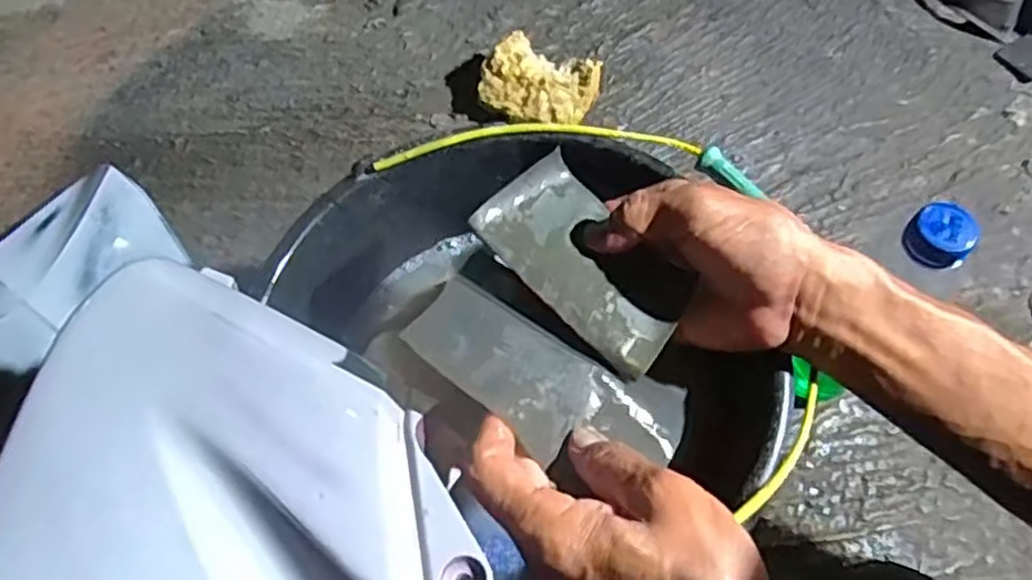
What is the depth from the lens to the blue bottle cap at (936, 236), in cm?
38.3
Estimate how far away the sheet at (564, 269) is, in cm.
36.9
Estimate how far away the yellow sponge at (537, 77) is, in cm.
69.9
